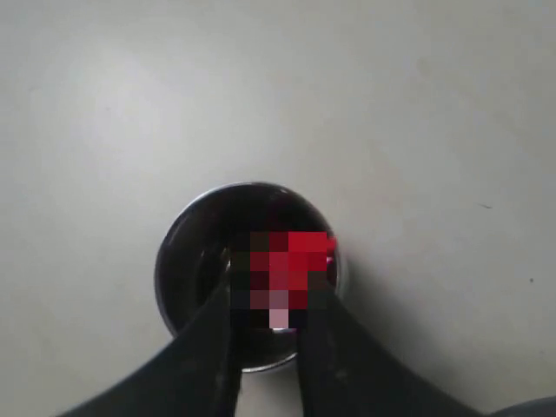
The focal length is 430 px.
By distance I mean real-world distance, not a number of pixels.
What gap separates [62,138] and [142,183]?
2.54 inches

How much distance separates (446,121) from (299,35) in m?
0.102

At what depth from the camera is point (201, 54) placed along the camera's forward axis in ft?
0.890

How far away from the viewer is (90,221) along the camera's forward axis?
250mm

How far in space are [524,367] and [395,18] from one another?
19.6cm

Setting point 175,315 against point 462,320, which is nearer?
point 175,315

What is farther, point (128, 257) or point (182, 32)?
point (182, 32)

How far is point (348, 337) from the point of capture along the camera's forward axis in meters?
0.084

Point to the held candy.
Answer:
(297, 254)

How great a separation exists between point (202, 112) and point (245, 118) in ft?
0.089

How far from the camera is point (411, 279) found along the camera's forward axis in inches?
8.38

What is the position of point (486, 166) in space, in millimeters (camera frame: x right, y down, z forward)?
(109, -13, 223)

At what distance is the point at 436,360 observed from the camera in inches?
7.92

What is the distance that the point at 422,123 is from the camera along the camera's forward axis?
0.235 metres

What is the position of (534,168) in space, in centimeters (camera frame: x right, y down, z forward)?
(13.1, -1.1, 21.9)

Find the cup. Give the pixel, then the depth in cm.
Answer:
(176, 261), 16.7 cm

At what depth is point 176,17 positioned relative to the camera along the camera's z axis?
282 mm

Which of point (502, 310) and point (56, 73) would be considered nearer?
point (502, 310)

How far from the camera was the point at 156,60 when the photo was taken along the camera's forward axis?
0.275 metres
